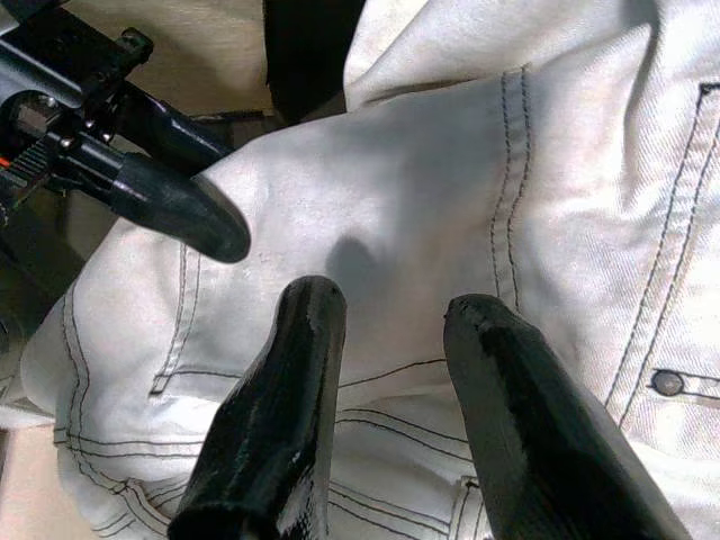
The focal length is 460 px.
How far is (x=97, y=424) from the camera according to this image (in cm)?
19.6

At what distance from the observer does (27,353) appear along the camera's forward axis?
0.738ft

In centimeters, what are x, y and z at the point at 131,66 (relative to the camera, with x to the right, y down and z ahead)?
(-9.2, -7.9, 18.1)

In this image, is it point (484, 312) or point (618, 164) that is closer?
point (484, 312)

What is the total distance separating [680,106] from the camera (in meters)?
0.116

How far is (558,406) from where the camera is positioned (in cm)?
6.3

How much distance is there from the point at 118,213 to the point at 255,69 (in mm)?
277

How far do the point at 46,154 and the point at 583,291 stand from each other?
177 mm

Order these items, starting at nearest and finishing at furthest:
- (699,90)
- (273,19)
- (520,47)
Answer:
(699,90) < (520,47) < (273,19)

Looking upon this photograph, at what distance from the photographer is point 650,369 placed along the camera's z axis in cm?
11.6

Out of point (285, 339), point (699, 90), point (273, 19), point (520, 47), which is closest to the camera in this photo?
point (285, 339)

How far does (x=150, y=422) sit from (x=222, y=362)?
0.039 meters

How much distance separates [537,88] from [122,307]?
183 millimetres

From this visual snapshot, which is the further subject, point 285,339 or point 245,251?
point 245,251

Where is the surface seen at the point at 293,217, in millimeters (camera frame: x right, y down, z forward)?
(-26, -18, 172)

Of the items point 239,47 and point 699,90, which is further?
point 239,47

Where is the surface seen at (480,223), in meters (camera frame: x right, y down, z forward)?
(0.037, -0.012, 0.140)

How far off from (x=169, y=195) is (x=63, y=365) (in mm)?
106

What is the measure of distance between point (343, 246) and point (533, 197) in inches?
2.54

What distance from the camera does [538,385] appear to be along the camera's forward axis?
6.6 cm

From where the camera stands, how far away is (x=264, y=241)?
180 millimetres

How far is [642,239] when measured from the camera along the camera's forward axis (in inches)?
4.68

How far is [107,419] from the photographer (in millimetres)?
193
